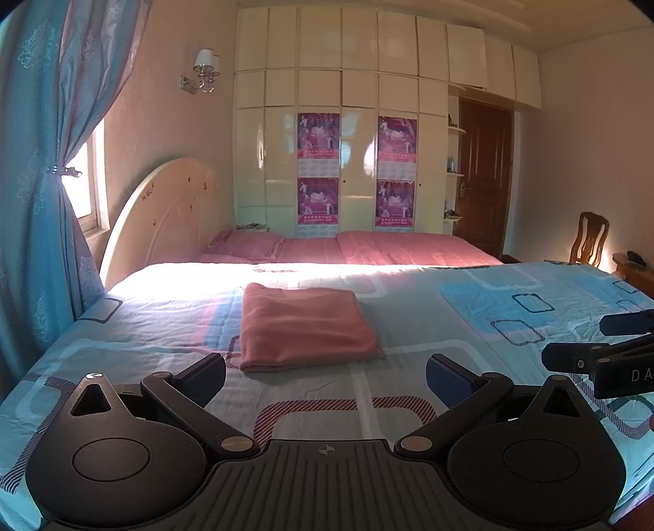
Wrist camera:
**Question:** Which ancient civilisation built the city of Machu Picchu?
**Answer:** The Inca civilisation

**Question:** Say which is nearer to the lens: the folded pink cloth at 304,327 or the spot at 311,185.
**Answer:** the folded pink cloth at 304,327

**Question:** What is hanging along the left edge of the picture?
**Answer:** A blue curtain

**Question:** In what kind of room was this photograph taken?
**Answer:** The photograph was taken in a bedroom.

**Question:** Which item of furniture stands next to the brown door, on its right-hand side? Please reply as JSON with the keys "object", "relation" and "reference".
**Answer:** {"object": "wooden chair", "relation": "next to", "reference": "brown door"}

